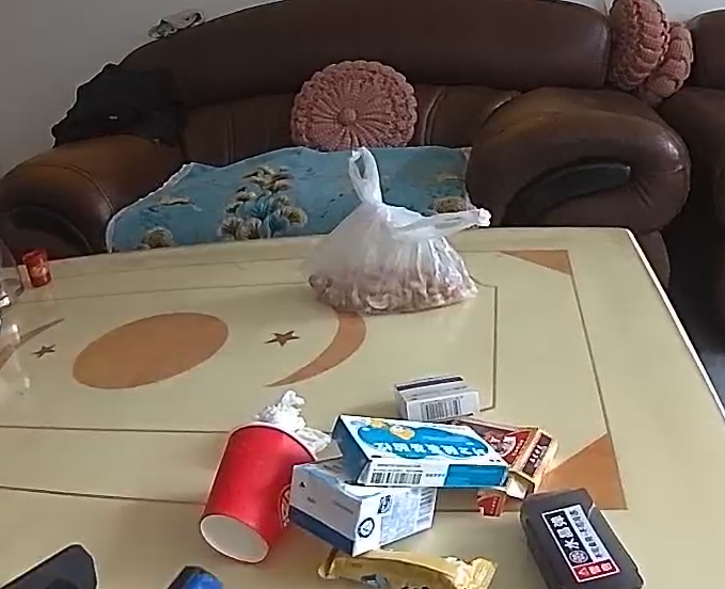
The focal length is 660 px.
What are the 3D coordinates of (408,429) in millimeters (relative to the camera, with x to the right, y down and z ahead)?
(32, 95, 457)

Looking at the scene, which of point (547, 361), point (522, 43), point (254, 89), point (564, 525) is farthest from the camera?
point (254, 89)

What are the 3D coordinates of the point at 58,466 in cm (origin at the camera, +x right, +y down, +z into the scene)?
(-30.7, 15.6, 58.5)

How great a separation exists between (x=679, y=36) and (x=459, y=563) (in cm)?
191.7

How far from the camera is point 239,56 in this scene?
205.7cm

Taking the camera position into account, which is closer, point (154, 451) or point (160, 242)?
point (154, 451)

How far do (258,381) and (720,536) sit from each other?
474mm

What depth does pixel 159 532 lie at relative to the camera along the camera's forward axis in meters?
0.482

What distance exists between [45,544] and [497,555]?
0.372m

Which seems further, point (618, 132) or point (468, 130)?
point (468, 130)

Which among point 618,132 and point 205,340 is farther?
point 618,132

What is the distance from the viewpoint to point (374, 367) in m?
0.685

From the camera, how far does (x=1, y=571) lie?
45.5cm

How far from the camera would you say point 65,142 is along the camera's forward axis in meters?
1.993

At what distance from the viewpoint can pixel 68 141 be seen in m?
1.983

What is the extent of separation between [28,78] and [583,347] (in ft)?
9.070

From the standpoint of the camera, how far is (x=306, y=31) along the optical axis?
1996 millimetres

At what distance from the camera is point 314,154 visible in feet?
5.898

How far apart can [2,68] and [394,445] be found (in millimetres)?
2959

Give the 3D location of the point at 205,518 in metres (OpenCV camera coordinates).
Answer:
(-0.112, 0.148, 0.425)

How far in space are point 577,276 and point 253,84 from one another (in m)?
1.543

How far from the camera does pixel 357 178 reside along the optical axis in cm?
87.2

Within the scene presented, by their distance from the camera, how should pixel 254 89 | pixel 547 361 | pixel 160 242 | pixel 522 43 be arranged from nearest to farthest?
pixel 547 361 < pixel 160 242 < pixel 522 43 < pixel 254 89
